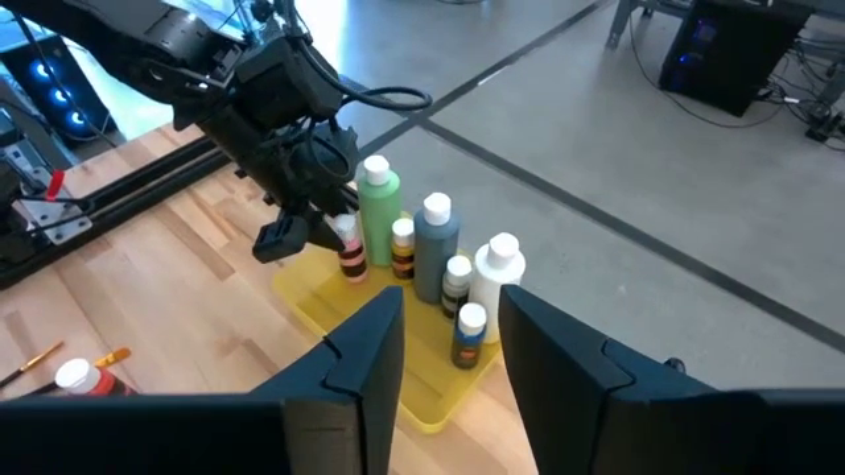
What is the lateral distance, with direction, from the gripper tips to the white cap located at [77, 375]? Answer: 32.3 centimetres to the left.
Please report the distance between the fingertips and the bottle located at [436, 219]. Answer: 33.3 centimetres.
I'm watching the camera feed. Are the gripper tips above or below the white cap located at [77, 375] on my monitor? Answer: Above.
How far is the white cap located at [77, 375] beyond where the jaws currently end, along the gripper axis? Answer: 22.0 centimetres.
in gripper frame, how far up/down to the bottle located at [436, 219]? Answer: 8.7 centimetres down.
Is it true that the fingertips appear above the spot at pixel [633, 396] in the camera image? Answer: Yes.
